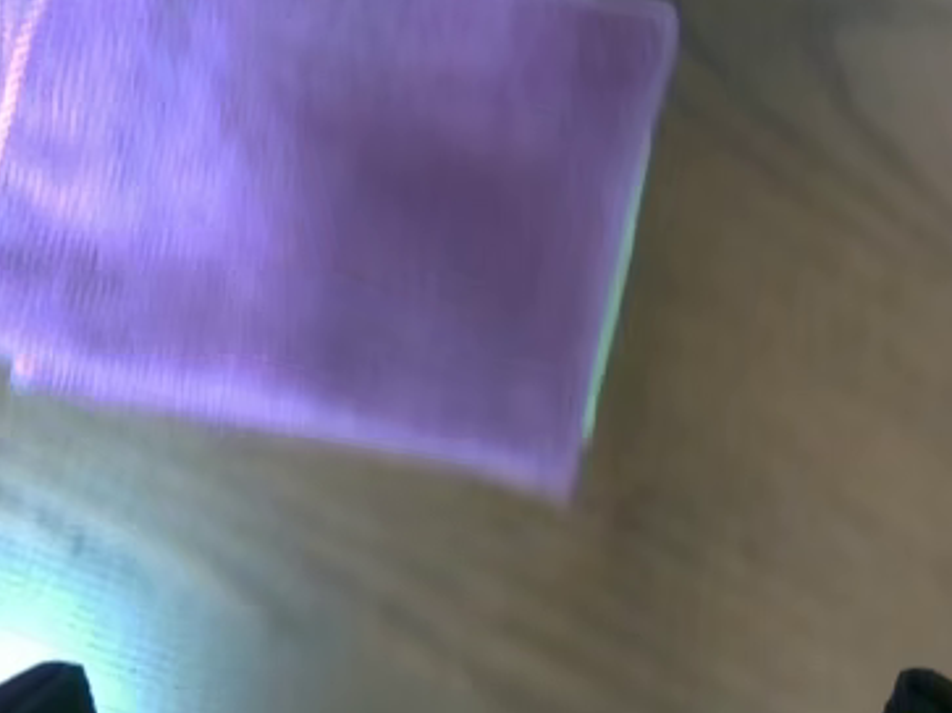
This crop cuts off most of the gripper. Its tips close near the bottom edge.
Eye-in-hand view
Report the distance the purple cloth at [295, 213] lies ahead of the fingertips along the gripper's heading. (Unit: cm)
It's 13.3 cm.
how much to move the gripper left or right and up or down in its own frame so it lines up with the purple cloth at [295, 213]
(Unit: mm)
It's 43 mm left and 24 mm up in the gripper's frame.
